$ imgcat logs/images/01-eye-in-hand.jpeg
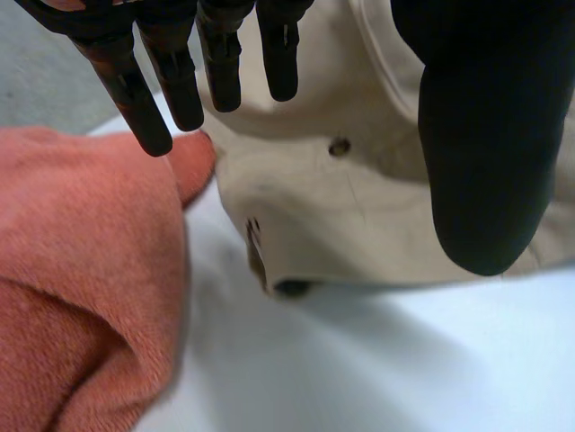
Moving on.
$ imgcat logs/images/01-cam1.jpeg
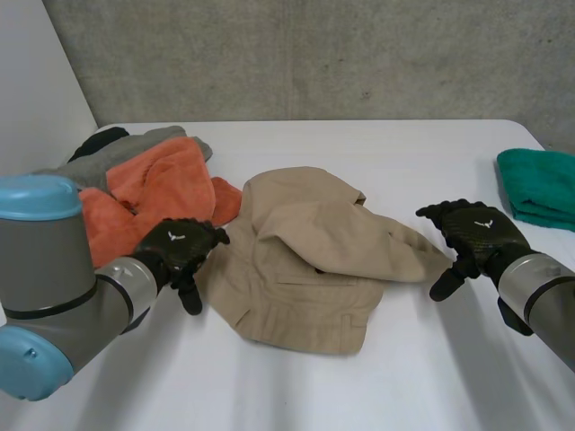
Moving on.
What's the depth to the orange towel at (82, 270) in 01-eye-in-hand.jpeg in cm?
15.2
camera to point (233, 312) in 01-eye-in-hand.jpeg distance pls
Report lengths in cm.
17.8
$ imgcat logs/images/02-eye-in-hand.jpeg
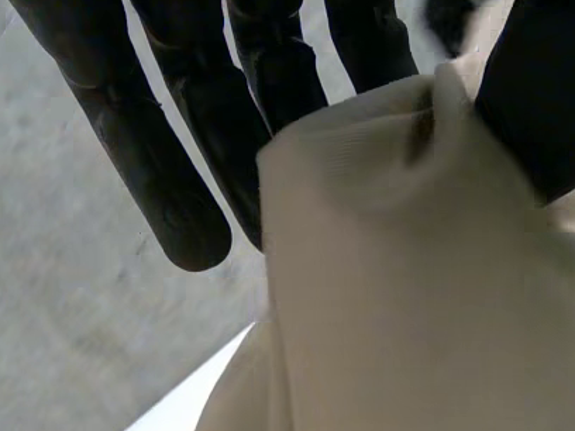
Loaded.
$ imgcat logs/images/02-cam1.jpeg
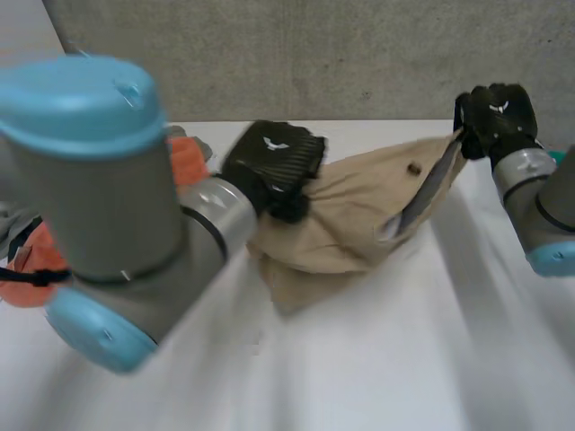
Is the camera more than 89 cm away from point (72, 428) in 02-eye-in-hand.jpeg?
no
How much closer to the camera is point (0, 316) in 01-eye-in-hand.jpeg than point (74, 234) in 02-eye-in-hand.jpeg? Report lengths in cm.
51.2
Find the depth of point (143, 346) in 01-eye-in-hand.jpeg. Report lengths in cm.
15.0
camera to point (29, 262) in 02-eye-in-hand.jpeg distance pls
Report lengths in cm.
63.1
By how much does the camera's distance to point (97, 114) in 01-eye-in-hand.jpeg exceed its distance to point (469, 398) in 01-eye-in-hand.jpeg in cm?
48.4
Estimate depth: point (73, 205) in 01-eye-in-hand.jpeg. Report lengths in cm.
17.8
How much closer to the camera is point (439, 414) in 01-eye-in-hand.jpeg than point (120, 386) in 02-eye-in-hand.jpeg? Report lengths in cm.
54.3
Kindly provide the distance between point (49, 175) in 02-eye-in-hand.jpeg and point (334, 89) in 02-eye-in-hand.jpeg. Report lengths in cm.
42.9
